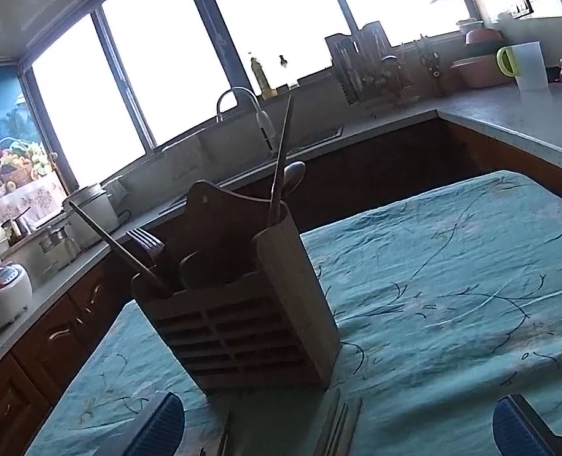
Operator: how far away is point (296, 401) from point (14, 368)
A) 83.2 inches B) 158.6 inches C) 302.5 inches D) 43.6 inches
Robot: D)
Operator: Which sits in front relative to the camera, point (14, 368) or point (167, 245)?
A) point (167, 245) B) point (14, 368)
Robot: A)
Operator: Who is nearer to the camera, point (296, 401) or point (235, 178)?
A) point (296, 401) B) point (235, 178)
Robot: A)
Operator: Who's closer to the camera, point (422, 273) or point (235, 154)?
A) point (235, 154) B) point (422, 273)
Robot: B)
Operator: Depth of point (348, 7) from the viewer?
A) 8.5 inches B) 17.1 inches C) 68.1 inches D) 34.1 inches
Robot: C)
